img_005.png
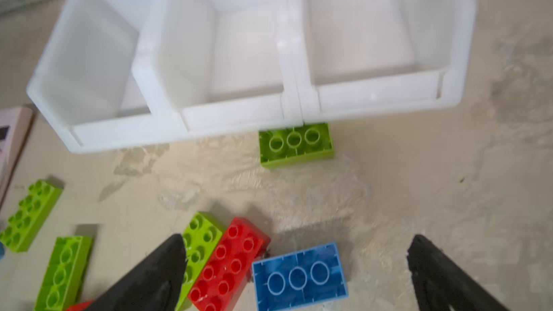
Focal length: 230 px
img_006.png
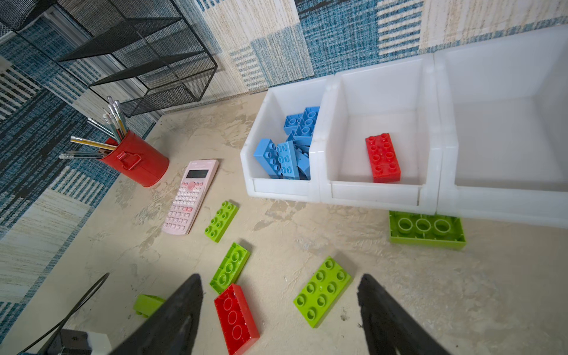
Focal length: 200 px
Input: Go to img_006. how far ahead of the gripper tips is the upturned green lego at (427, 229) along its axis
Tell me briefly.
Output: The upturned green lego at (427, 229): 10.4 cm.
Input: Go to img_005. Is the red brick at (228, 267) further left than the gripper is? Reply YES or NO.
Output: YES
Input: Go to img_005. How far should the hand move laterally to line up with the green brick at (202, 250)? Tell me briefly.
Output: Roughly 7.5 cm to the left for the green brick at (202, 250).
